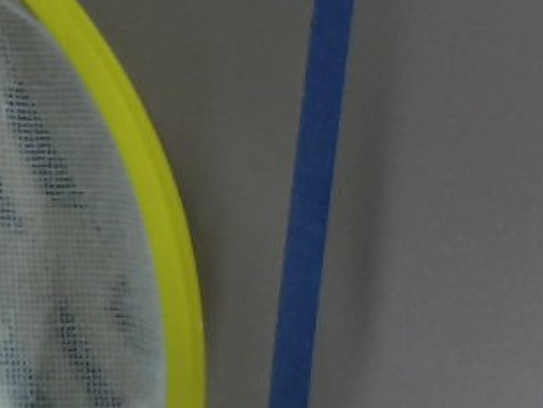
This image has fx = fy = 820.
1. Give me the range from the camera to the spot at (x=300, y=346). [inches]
8.2in
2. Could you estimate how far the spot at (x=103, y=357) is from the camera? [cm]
18.0cm
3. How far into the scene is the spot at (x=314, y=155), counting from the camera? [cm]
20.7cm
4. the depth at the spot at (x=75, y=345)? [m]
0.180m
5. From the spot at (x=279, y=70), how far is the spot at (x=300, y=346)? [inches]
2.7in
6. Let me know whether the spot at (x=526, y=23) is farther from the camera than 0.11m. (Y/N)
Y
